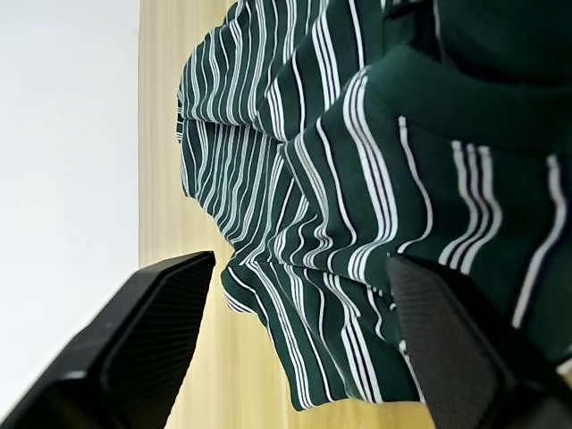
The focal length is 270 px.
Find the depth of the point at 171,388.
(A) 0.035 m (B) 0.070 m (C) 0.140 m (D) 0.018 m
(B) 0.070 m
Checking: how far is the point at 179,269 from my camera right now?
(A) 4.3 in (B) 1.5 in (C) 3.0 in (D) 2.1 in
(C) 3.0 in
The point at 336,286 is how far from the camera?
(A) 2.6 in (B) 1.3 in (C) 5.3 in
(C) 5.3 in
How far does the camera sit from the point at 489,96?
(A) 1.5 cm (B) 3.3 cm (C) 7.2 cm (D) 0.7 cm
(C) 7.2 cm
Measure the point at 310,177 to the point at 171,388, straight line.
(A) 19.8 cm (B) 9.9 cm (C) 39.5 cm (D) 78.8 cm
(B) 9.9 cm
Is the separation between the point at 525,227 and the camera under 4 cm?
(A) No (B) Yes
(A) No
